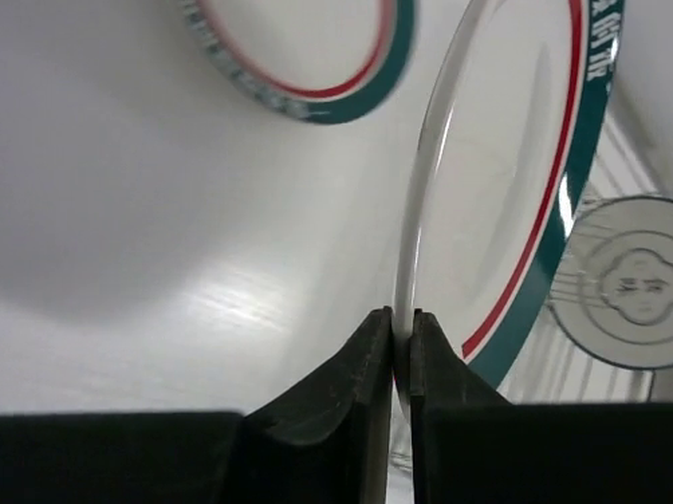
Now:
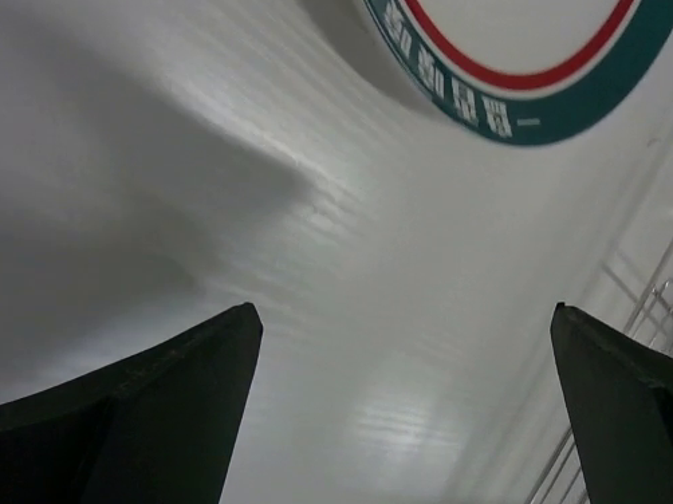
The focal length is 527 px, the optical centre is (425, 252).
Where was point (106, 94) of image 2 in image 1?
[86, 87]
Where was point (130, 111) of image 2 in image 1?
[98, 96]
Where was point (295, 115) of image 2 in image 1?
[183, 103]
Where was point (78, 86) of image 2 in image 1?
[73, 83]
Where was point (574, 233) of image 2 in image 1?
[391, 191]
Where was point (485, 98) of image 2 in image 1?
[294, 94]
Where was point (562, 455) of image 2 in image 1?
hidden
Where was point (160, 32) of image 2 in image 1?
[110, 60]
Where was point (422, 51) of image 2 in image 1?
[248, 68]
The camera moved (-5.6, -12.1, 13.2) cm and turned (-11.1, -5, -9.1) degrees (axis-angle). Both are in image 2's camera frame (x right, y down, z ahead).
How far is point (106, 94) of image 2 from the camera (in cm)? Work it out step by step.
In image 1: (86, 87)
Lens distortion: small
Without the rotation = (86, 87) rotated by (11.1, 5, 9.1) degrees = (159, -74)
Disparity in y = -74 - 94 = -168 px
Pixels from centre = -74 - 252 = -326 px
Depth = (focal length * move down - pixels from centre * move ahead) / disparity = (527 * (-12.1) - (-326) * 13.2) / (-168) = (-6376.7 - (-4303.2)) / (-168) = -2073.5 / (-168) = 12.3 cm
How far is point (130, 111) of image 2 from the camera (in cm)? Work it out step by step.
In image 1: (98, 96)
Lens distortion: small
Without the rotation = (98, 96) rotated by (11.1, 5, 9.1) degrees = (171, -62)
Disparity in y = -62 - 111 = -173 px
Pixels from centre = -62 - 252 = -314 px
Depth = (focal length * move down - pixels from centre * move ahead) / disparity = (527 * (-12.1) - (-314) * 13.2) / (-173) = (-6376.7 - (-4144.8)) / (-173) = -2231.9 / (-173) = 12.9 cm
